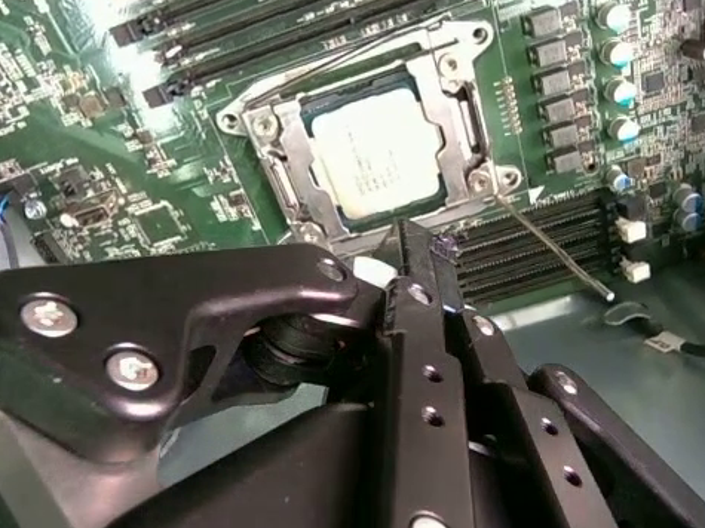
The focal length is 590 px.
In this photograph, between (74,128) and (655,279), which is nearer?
(74,128)

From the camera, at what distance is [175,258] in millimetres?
93

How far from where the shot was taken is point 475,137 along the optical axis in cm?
21.8

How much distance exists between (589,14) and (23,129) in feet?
0.679

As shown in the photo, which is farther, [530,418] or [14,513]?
[530,418]

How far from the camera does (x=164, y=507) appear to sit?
60 mm

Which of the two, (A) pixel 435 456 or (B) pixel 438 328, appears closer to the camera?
(A) pixel 435 456

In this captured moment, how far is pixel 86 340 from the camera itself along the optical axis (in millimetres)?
70

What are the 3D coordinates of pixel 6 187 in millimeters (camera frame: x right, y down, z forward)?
(-131, -29, 226)

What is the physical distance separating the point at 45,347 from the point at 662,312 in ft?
0.766

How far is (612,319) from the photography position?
0.240m

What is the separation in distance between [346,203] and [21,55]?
0.406ft

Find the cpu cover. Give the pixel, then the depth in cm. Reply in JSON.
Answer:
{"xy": [288, 172], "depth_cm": 22.4}

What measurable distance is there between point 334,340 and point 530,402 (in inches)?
1.44

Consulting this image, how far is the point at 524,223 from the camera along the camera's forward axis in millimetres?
234

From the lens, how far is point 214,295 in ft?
0.293

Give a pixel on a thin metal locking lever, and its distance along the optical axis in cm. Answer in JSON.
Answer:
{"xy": [552, 246], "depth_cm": 23.6}

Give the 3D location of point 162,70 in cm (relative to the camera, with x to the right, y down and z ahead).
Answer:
(-6.5, -6.6, 20.5)

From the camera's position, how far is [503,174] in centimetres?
22.9
